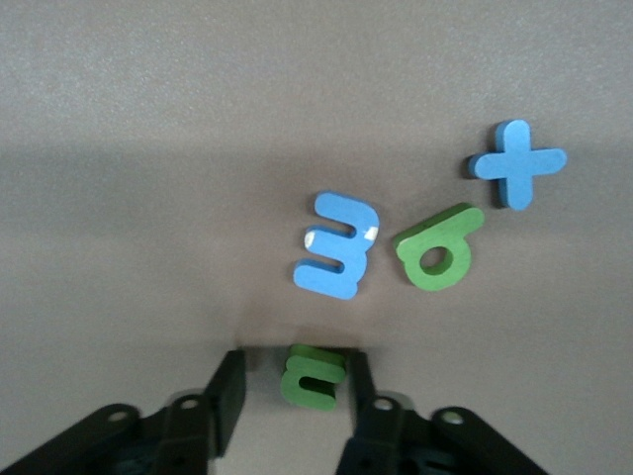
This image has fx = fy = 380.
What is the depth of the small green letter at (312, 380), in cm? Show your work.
Real size ≈ 2.5 cm
Edges: (306, 407), (321, 348)
Size in the image = √((321 − 306)² + (407 − 348)²) = 61 px
Depth = focal length × real size / size in the image = 380 × 2.5 / 61 = 15.6 cm
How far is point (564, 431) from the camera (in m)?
0.16
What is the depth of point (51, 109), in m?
0.13
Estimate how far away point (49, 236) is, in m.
0.14
